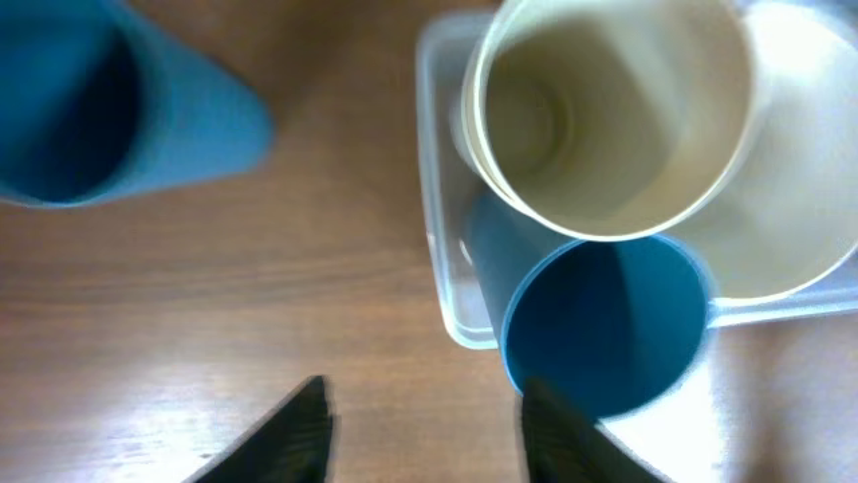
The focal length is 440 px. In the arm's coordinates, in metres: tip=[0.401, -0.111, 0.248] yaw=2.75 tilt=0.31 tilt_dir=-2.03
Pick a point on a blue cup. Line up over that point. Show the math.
Blue cup: at (132, 121)
Where the gripper would land: (422, 238)
Gap right in the image ≈ -0.188 m
Gap up in the image ≈ 0.084 m
Image right, in the arm's axes = (cos(yaw), sin(yaw)) = (cos(2.75), sin(2.75)) = (-0.924, 0.382)
Image up, in the arm's axes = (-sin(yaw), cos(yaw)) = (-0.382, -0.924)
Move = gap right · image right + gap up · image up = -0.188 · (-0.924, 0.382) + 0.084 · (-0.382, -0.924) = (0.142, -0.149) m
Goal = tip + move = (0.401, -0.111) + (0.142, -0.149) = (0.543, -0.260) m
Distance to move = √(0.142² + (-0.149)²) = 0.206 m
Lined up before the move (within 0.02 m)? 0.206 ≥ 0.02, so no
